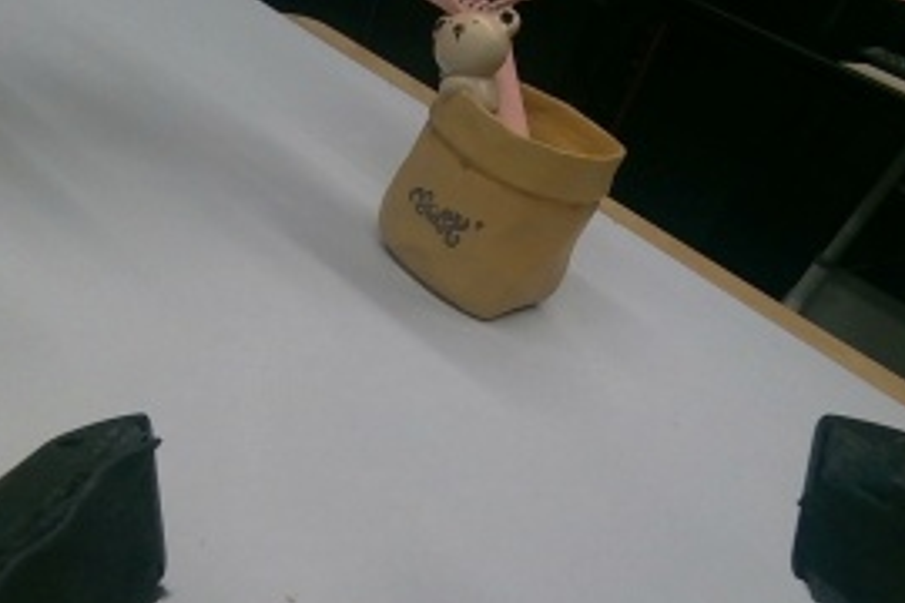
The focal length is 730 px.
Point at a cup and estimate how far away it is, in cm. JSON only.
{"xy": [497, 202], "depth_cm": 27.6}
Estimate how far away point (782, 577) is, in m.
0.239
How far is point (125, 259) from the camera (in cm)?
25.9
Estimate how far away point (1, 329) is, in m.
0.212
